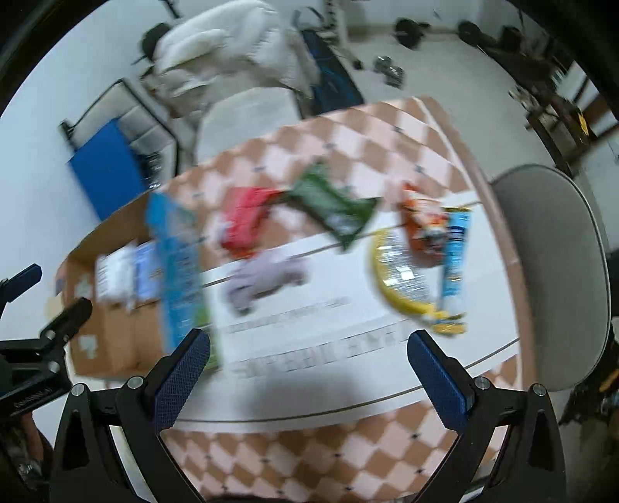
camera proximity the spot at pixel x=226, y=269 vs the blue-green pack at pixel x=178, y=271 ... the blue-green pack at pixel x=178, y=271
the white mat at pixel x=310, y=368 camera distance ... 11.8 in
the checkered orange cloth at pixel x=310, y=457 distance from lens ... 10.8 in
